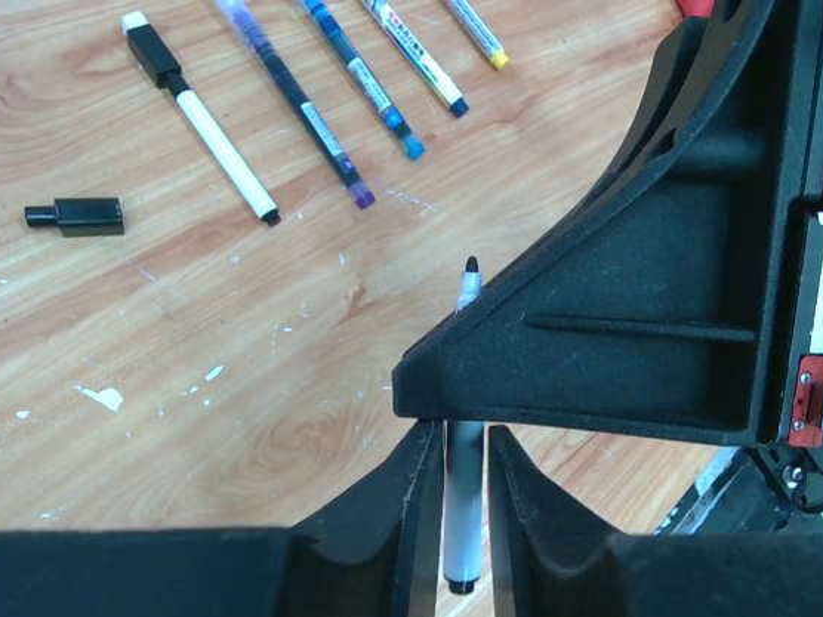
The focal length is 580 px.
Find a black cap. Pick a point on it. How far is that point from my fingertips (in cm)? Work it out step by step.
Where the fingertips would meet: pixel (463, 432), depth ≈ 14.9 cm
Black cap: pixel (77, 215), depth ≈ 23.3 cm
Ahead = object depth − fingertip depth = 23.3 − 14.9 = 8.4 cm
Right of the fingertips ≈ -15.8 cm
Down from the fingertips ≈ -7.8 cm
Straight-line distance = √(ahead² + right² + down²) = √(8.4² + (-15.8)² + (-7.8)²) = 19.5 cm
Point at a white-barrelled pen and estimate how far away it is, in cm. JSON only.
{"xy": [465, 435], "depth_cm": 14.0}
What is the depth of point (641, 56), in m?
0.424
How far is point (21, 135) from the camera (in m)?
0.240
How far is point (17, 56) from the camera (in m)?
0.246
